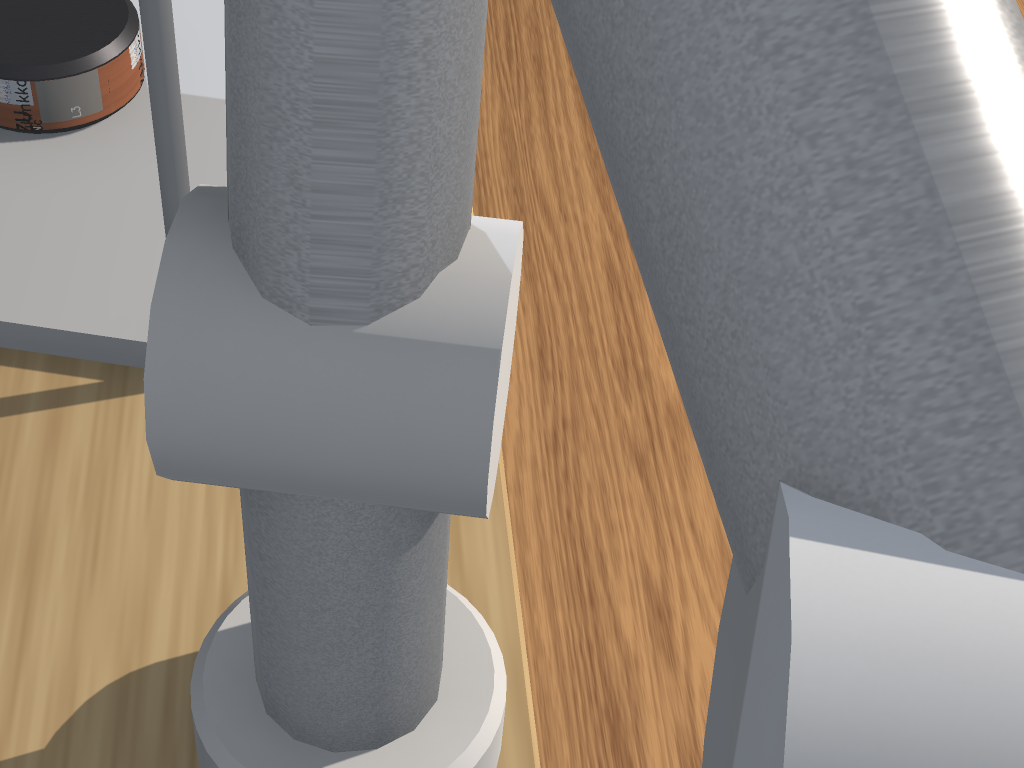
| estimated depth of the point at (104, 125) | 71.3 centimeters |
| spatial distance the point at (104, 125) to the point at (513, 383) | 90.9 centimeters |
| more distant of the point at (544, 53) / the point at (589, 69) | the point at (544, 53) |
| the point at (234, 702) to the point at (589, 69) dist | 31.8 centimeters |
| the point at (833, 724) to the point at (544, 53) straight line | 191.2 centimeters |
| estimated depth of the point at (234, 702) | 48.0 centimeters |
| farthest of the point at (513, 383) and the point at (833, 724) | the point at (513, 383) |
